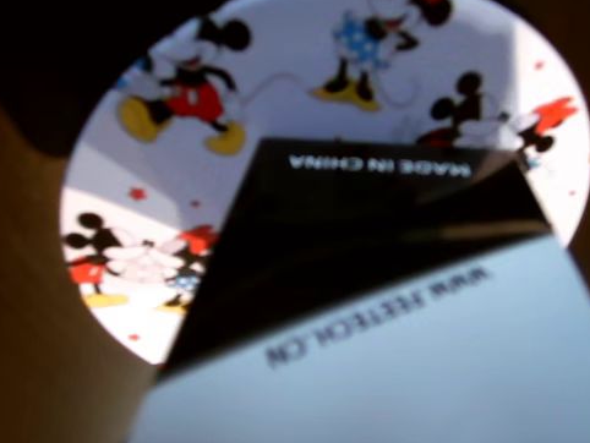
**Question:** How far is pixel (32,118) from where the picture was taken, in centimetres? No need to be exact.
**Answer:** 8

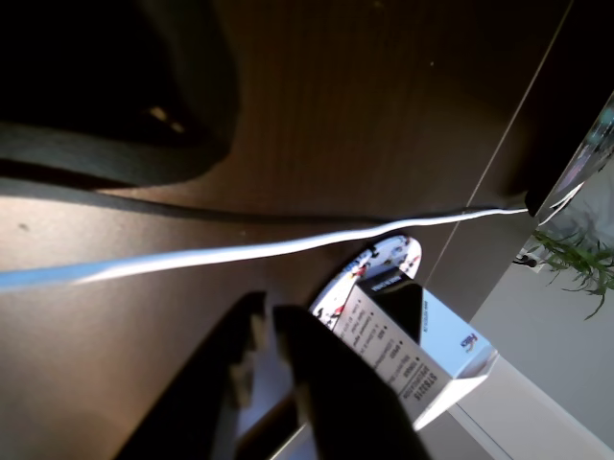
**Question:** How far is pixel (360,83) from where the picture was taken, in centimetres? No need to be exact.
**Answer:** 10

